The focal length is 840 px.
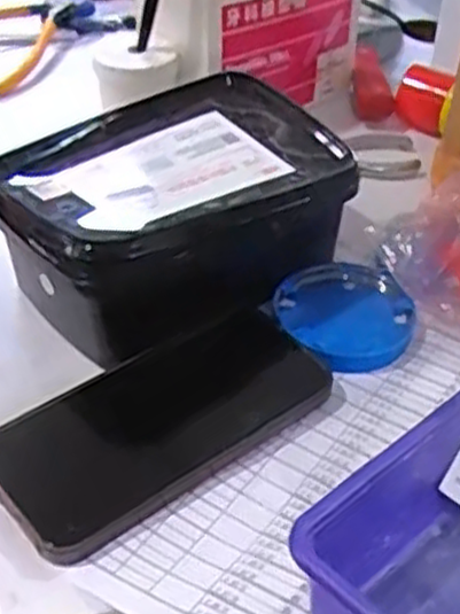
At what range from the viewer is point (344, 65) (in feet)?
2.225

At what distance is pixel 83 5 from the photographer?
761 millimetres

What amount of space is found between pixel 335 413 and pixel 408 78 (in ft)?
1.085

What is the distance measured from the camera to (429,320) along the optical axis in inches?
18.54

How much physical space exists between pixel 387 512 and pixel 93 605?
0.124 meters

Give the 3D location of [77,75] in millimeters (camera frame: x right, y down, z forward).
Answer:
(-126, -195, 731)

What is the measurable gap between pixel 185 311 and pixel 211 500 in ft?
0.356

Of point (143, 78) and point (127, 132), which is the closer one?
point (127, 132)

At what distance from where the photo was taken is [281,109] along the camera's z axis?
1.631ft

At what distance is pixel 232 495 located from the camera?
385 millimetres

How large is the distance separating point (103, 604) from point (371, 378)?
0.179 m

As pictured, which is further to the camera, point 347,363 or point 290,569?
point 347,363

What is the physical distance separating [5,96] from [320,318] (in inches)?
13.43

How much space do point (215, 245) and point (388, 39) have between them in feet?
1.559

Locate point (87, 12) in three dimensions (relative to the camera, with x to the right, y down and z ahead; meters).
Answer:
(-0.124, -0.262, 0.774)

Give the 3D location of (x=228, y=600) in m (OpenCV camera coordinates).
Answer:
(0.000, 0.118, 0.335)

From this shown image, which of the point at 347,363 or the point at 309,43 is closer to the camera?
the point at 347,363

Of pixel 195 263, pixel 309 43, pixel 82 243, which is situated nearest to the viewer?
pixel 82 243

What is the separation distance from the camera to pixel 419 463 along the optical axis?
1.066 feet

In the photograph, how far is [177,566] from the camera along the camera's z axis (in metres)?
0.355

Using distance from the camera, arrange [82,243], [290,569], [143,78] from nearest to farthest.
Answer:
[290,569], [82,243], [143,78]

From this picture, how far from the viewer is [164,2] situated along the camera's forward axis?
1.838 ft

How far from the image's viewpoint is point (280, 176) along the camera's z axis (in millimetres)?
463
